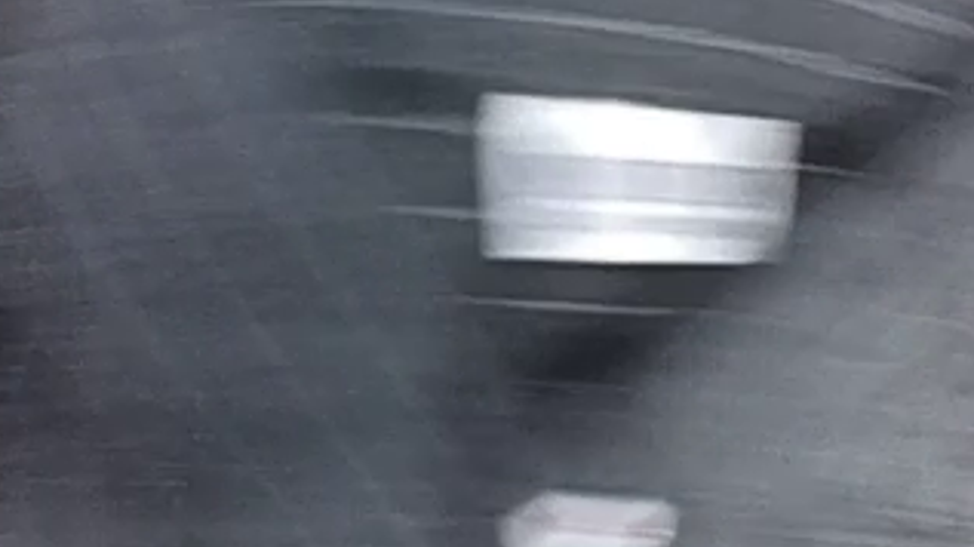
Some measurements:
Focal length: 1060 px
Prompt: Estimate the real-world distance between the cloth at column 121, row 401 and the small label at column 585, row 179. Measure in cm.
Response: 8.3 cm.

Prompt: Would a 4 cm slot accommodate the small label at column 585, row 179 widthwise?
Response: Yes.

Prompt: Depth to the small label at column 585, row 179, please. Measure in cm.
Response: 17.6 cm.

